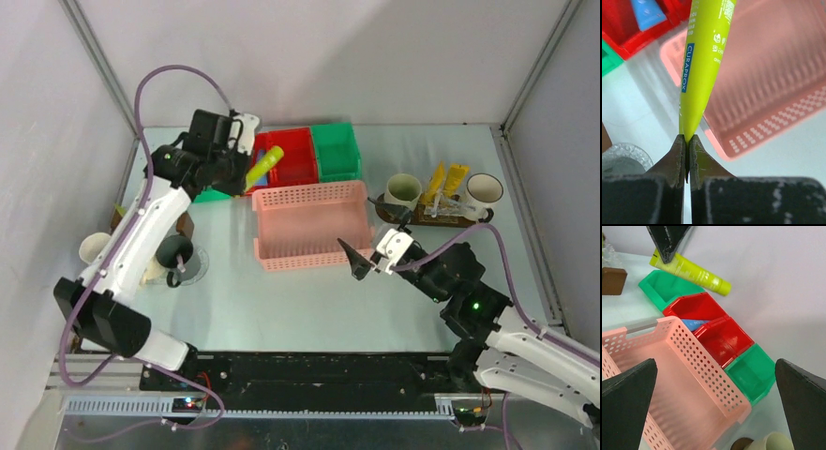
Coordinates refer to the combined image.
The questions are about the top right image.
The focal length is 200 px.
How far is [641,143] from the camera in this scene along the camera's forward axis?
38.9 cm

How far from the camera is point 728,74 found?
0.385 metres

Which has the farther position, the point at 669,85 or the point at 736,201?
the point at 669,85

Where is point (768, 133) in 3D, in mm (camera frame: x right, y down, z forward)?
(87, 34, 337)

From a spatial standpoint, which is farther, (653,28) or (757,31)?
(757,31)

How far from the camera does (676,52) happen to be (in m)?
0.347

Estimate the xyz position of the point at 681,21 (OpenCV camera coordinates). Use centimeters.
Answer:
(-5.7, -15.5, 34.0)

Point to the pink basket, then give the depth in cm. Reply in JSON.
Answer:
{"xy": [791, 70], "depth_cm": 39.5}

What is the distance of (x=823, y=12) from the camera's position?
37.2 centimetres

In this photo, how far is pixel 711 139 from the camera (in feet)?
1.033

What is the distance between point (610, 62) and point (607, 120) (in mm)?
119

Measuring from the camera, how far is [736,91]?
0.390 metres

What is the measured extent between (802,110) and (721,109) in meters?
0.139

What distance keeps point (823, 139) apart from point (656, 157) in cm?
33.6

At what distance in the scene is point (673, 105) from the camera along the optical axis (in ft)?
1.263

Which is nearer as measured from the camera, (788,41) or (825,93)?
(825,93)

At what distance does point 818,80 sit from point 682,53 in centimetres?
26.3

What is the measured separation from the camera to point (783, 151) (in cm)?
41.9
